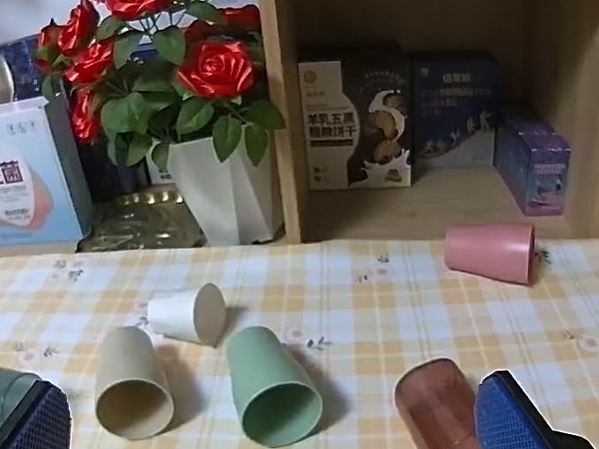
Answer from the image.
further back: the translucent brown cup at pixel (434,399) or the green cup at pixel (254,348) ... the green cup
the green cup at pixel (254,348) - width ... 65 millimetres
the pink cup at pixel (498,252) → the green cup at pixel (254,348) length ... 306 millimetres
